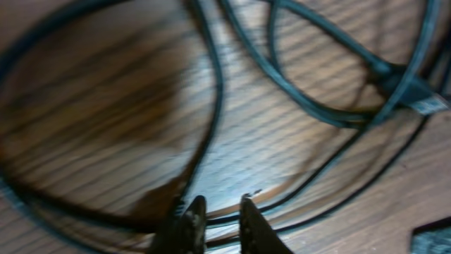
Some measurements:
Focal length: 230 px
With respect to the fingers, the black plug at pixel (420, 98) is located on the right.
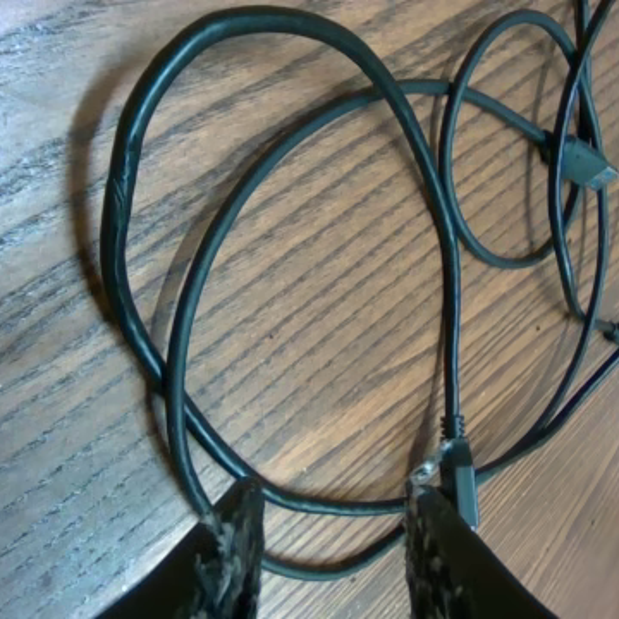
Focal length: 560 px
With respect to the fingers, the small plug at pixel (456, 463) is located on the right.
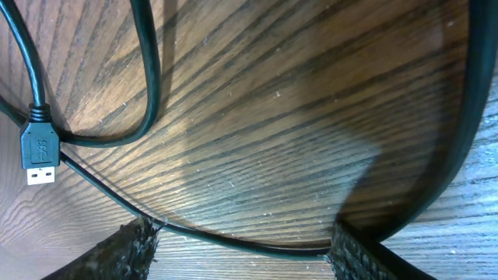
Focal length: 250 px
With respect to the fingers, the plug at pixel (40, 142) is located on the left.
